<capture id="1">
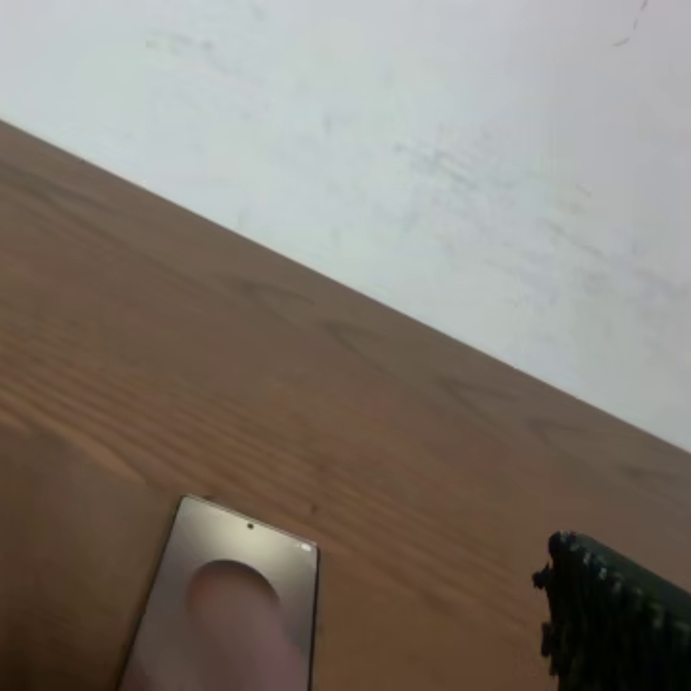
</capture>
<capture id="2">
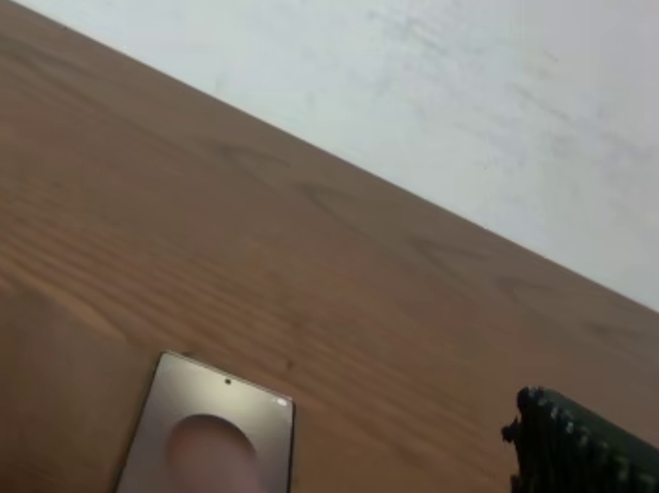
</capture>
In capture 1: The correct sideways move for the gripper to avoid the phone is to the right.
